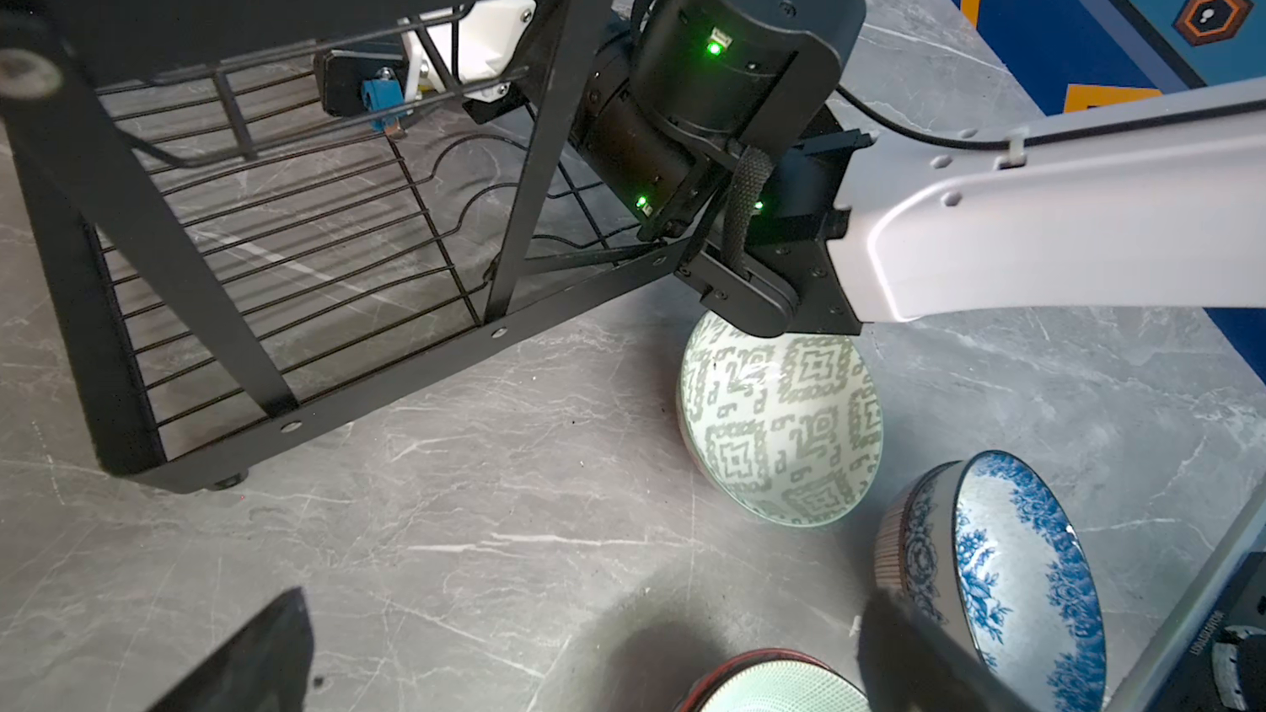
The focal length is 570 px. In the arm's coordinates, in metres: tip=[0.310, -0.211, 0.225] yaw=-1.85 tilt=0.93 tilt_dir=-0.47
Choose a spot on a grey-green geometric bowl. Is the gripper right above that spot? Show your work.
Grey-green geometric bowl: at (781, 426)
Where the gripper would land: (478, 599)
Offset right in the image: about 0.177 m
Offset up in the image: about 0.087 m
Image right, in the arm's axes = (cos(yaw), sin(yaw)) = (cos(-1.85), sin(-1.85)) = (-0.276, -0.961)
Image up, in the arm's axes = (-sin(yaw), cos(yaw)) = (0.961, -0.276)
Move = offset right * image right + offset up * image up = 0.177 * (-0.276, -0.961) + 0.087 * (0.961, -0.276) = (0.035, -0.194) m
New position = tip + move = (0.310, -0.211) + (0.035, -0.194) = (0.345, -0.405) m
Distance to move = sqrt(0.035^2 + (-0.194)^2) = 0.197 m
Lined up (within 0.02 m)? 0.197 >= 0.02, so no
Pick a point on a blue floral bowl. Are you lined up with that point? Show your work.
Blue floral bowl: at (978, 514)
Where the gripper would land: (478, 599)
Offset right in the image: about 0.279 m
Offset up in the image: about 0.037 m
Image right, in the arm's axes = (cos(yaw), sin(yaw)) = (cos(-1.85), sin(-1.85)) = (-0.276, -0.961)
Image up, in the arm's axes = (-sin(yaw), cos(yaw)) = (0.961, -0.276)
Move = offset right * image right + offset up * image up = 0.279 * (-0.276, -0.961) + 0.037 * (0.961, -0.276) = (-0.041, -0.278) m
New position = tip + move = (0.310, -0.211) + (-0.041, -0.278) = (0.269, -0.489) m
Distance to move = sqrt((-0.041)^2 + (-0.278)^2) = 0.281 m
Lined up (within 0.02 m)? 0.281 >= 0.02, so no
